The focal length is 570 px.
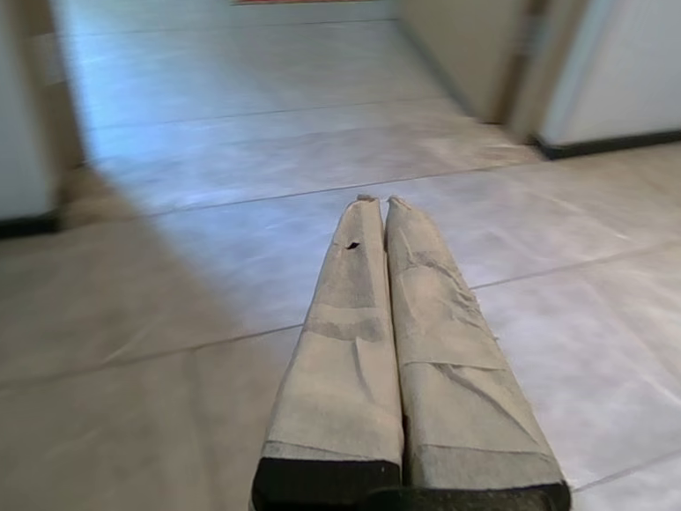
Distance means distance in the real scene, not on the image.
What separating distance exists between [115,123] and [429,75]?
1017mm

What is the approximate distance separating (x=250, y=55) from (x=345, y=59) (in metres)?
0.325

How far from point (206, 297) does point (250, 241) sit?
179mm

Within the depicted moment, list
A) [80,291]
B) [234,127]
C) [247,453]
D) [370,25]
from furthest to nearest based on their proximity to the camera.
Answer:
[370,25], [234,127], [80,291], [247,453]

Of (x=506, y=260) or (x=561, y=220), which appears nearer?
(x=506, y=260)

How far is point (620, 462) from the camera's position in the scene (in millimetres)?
924

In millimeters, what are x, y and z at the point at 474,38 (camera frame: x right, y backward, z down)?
(394, -1688, -643)

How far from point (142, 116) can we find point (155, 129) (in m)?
0.078

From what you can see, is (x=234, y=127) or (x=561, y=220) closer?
(x=561, y=220)

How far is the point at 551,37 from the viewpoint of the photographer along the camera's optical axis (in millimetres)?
1457

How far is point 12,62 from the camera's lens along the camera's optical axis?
38.08 inches

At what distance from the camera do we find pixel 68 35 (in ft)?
6.122

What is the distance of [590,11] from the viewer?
135.3 centimetres

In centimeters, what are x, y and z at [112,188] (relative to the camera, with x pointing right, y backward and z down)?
(-52.8, -130.2, -15.3)

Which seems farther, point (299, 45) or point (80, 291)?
point (299, 45)

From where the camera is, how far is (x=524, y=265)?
4.090 ft

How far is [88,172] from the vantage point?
133.7 cm

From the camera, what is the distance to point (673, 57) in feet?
4.949

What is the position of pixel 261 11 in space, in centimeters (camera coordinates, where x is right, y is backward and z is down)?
(-31.4, -222.0, -95.7)

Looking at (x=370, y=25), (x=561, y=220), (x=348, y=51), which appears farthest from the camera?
(x=370, y=25)

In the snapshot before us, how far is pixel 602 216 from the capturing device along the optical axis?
4.607 feet

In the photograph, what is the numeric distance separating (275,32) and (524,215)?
1215mm

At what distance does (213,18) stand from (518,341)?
1688mm
